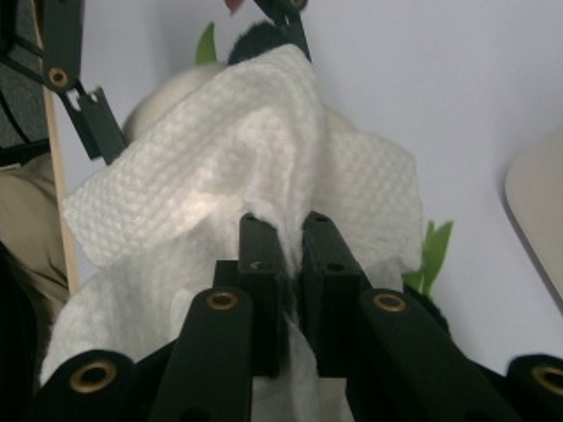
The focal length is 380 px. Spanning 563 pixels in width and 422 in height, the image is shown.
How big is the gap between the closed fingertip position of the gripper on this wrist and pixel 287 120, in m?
0.037

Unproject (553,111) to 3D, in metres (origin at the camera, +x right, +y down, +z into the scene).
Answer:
(0.191, -0.070, 0.289)

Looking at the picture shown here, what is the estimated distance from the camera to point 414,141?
0.275 m

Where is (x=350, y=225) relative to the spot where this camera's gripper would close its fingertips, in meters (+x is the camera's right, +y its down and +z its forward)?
(0.026, -0.003, 0.023)

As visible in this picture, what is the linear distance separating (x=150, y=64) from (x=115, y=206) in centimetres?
19.5

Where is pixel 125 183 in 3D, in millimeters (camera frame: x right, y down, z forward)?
(-51, -9, 120)

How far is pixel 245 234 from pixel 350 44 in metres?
0.248

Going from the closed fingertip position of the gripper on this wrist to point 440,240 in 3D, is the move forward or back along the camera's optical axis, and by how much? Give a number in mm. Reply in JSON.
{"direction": "forward", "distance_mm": 143}

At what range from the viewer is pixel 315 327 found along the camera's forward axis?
3.22 inches

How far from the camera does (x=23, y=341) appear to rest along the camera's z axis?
0.297m

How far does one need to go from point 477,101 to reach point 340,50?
10.5cm

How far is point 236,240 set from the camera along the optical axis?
11.8 cm

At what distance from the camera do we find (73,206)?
0.134 m

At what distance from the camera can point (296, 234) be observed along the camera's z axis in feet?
0.342

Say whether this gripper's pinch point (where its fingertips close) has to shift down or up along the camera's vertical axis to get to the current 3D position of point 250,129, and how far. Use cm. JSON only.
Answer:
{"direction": "up", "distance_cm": 3.4}

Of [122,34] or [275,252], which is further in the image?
[122,34]

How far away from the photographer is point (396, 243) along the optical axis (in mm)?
141

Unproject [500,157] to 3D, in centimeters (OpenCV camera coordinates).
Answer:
(14.8, -3.7, 27.5)

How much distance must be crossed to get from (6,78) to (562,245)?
50.76 inches

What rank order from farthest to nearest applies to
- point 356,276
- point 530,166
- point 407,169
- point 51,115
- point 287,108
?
point 51,115 → point 530,166 → point 407,169 → point 287,108 → point 356,276

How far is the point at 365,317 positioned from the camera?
6.9 cm

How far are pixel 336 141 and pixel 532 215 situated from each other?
0.177 meters

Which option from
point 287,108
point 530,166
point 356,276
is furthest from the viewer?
point 530,166

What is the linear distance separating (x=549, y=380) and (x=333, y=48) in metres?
0.277

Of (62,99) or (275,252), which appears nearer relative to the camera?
(275,252)

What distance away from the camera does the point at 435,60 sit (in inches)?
11.62

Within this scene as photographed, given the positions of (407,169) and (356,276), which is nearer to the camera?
(356,276)
